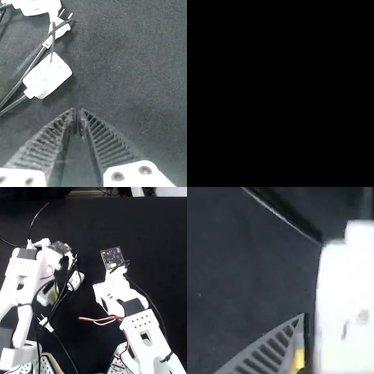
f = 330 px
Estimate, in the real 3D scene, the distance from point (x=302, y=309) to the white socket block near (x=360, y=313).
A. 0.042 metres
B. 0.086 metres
B
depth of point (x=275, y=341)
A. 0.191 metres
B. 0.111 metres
B
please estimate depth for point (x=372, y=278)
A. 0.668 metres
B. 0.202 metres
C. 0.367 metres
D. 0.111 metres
D
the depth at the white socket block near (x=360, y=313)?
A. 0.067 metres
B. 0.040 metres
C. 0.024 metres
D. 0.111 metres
D
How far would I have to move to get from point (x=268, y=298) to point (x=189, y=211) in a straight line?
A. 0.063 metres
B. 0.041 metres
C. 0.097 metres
A
